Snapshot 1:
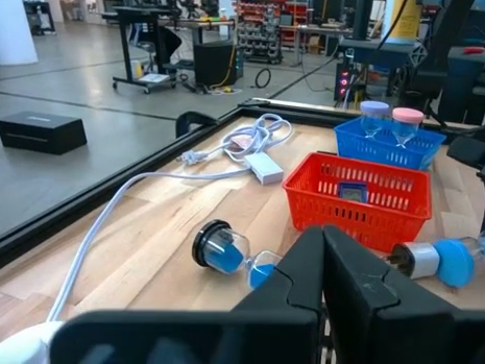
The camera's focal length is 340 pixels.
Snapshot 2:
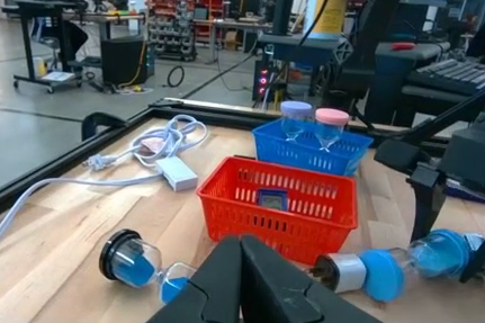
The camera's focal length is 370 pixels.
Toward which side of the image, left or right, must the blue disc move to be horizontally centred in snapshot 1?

Left.

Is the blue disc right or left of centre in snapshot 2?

Right.

